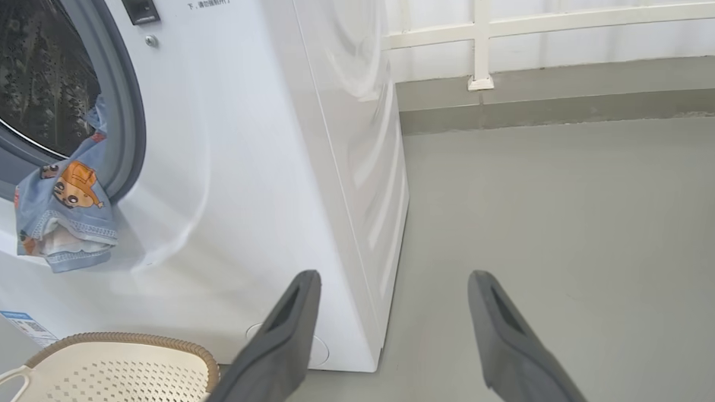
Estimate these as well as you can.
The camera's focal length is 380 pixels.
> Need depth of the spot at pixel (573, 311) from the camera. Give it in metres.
0.495 metres
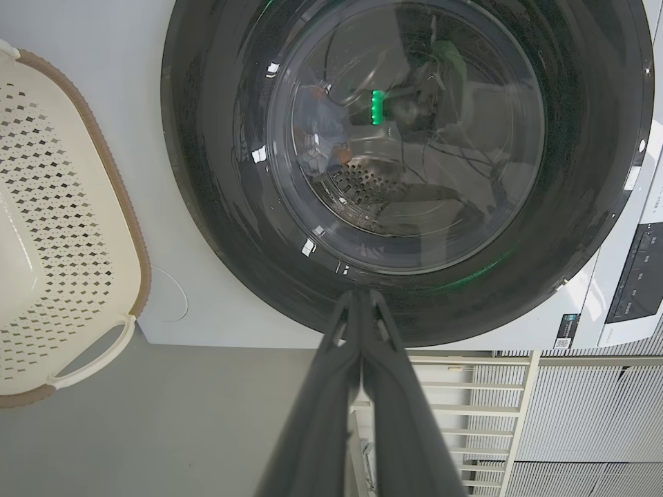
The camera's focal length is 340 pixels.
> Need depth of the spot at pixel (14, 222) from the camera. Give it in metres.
0.419 metres
